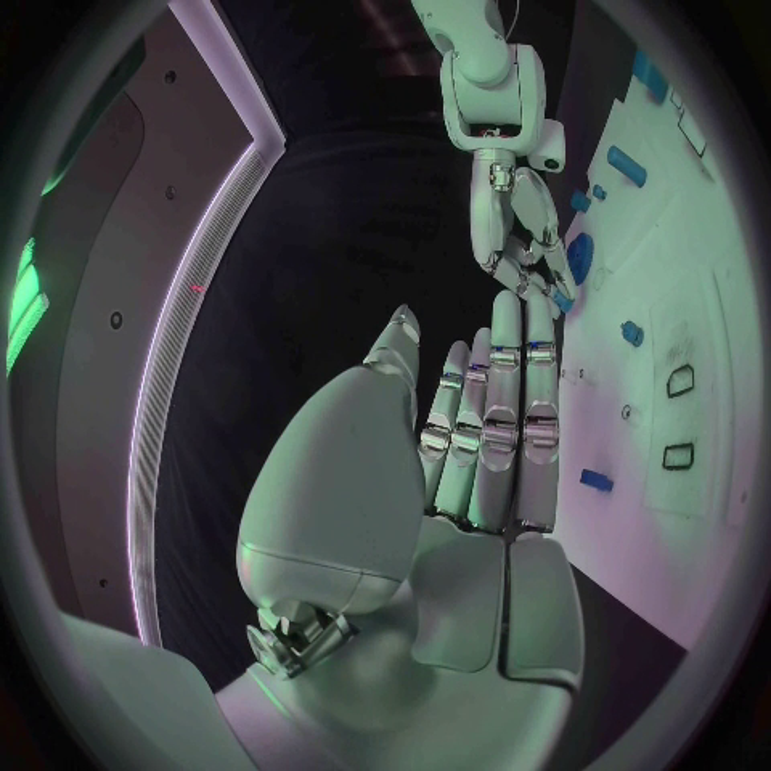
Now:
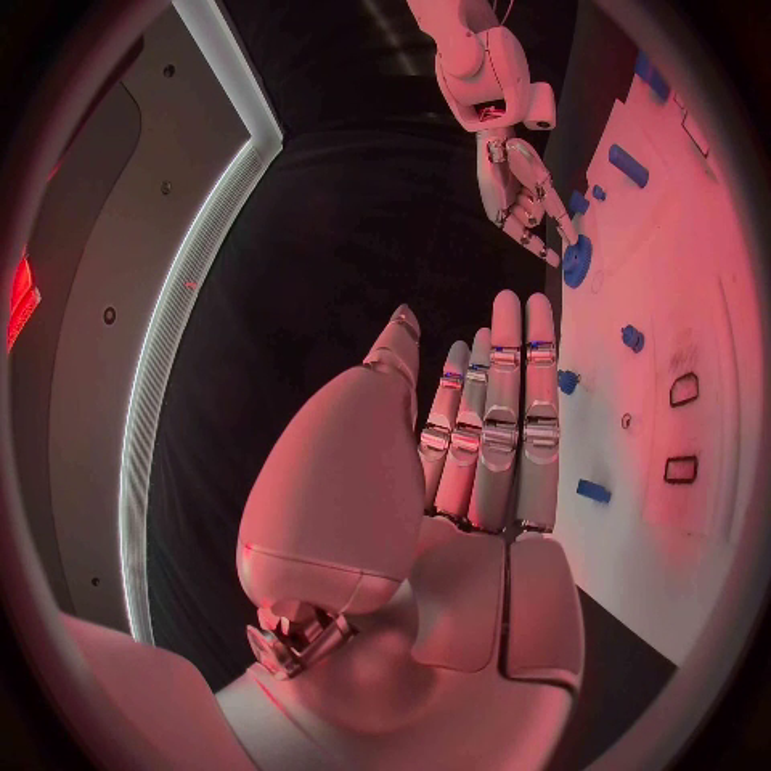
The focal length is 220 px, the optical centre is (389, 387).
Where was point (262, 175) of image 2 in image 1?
[265, 178]
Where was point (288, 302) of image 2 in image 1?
[293, 304]
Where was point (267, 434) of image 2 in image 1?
[273, 434]
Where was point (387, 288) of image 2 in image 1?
[392, 288]
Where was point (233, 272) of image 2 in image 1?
[238, 274]
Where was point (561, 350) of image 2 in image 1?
[564, 346]
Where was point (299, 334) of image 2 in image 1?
[304, 335]
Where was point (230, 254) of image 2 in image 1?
[234, 257]
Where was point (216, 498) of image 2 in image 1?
[222, 499]
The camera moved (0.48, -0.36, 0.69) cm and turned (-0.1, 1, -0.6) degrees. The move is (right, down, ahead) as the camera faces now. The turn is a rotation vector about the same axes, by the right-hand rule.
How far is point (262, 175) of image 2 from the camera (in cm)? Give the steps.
Same point in image 1: (265, 178)
Lens distortion: too large to triangulate
Depth ≈ 101.0 cm
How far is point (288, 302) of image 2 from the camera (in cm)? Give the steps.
Same point in image 1: (293, 304)
Lens distortion: too large to triangulate
Depth ≈ 76.1 cm
